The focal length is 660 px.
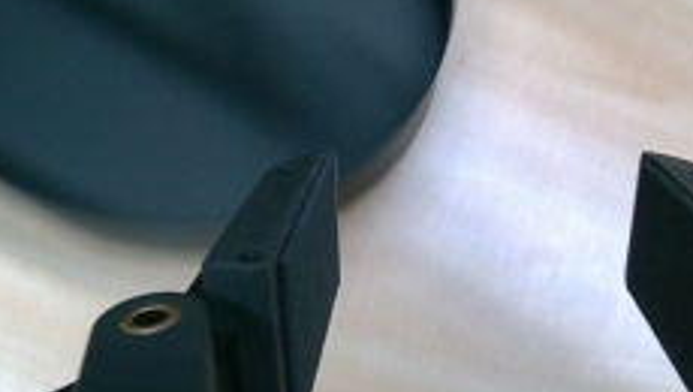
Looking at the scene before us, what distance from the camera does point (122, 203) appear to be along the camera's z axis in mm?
196

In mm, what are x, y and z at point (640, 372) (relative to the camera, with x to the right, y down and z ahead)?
(85, 51, 181)

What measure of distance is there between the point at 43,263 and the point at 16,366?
0.090ft

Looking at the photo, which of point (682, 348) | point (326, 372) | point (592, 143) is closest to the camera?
point (682, 348)

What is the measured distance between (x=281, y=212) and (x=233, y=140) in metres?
0.120

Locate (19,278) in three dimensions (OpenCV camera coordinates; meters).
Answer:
(-0.088, 0.023, 0.192)

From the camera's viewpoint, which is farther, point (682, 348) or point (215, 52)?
point (215, 52)

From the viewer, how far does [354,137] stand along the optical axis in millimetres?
202

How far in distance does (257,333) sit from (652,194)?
0.061 meters

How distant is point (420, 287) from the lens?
0.623ft

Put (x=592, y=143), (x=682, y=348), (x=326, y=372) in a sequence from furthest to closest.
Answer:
(x=592, y=143) → (x=326, y=372) → (x=682, y=348)

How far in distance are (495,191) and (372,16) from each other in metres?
0.071

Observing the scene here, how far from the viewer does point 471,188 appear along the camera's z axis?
200mm

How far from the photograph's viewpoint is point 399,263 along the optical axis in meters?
0.192

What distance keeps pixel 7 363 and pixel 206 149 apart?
76mm

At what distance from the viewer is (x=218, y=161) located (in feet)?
0.656

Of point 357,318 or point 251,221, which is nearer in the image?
point 251,221

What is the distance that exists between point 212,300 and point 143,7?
16.7 cm

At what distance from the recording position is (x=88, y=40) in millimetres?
213

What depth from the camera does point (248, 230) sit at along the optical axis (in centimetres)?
8.2

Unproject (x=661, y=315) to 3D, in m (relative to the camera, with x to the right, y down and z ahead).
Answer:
(0.046, 0.018, 0.091)

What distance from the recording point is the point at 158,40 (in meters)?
0.213
